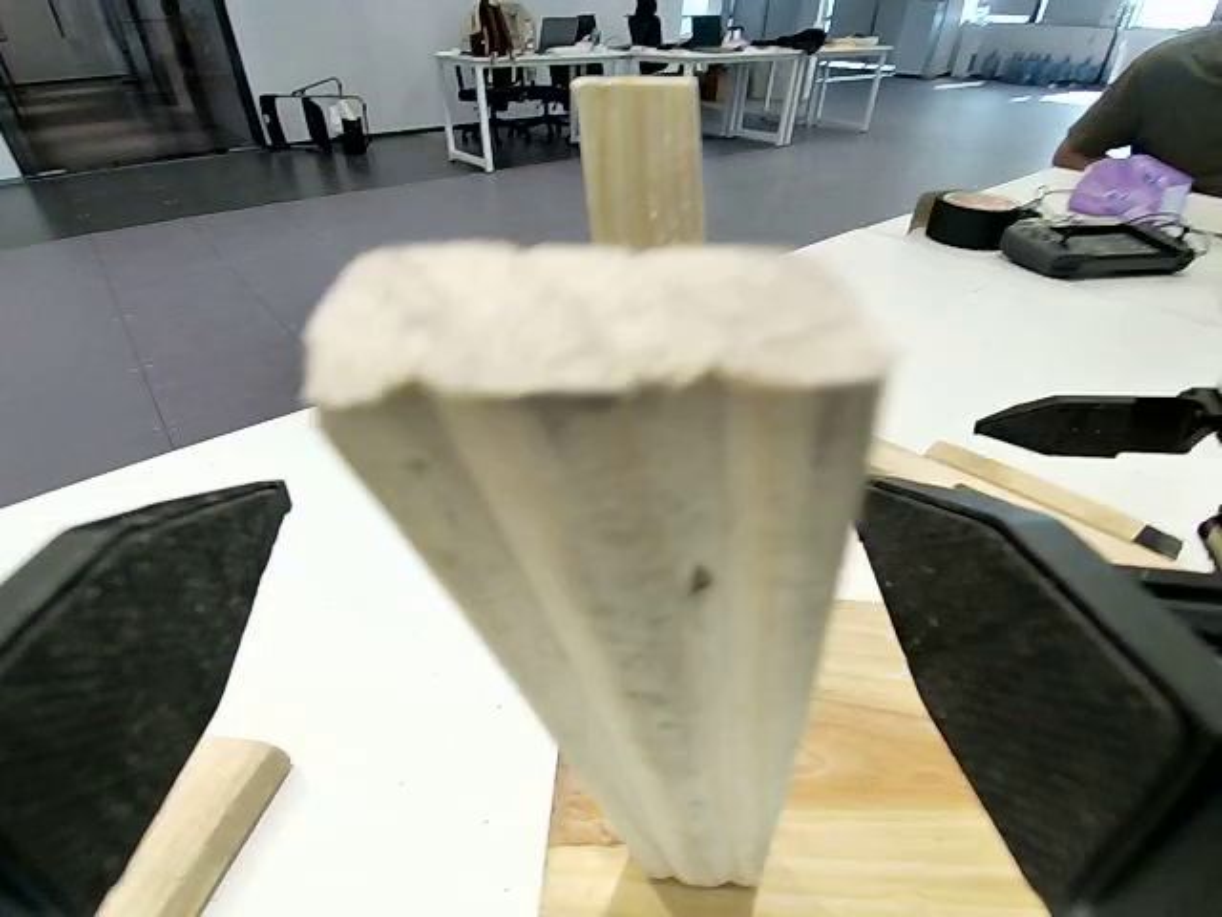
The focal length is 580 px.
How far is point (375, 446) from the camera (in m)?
0.060
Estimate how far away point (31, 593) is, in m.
0.056
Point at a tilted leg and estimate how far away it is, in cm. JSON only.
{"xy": [613, 574], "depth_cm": 6.3}
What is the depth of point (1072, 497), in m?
0.346
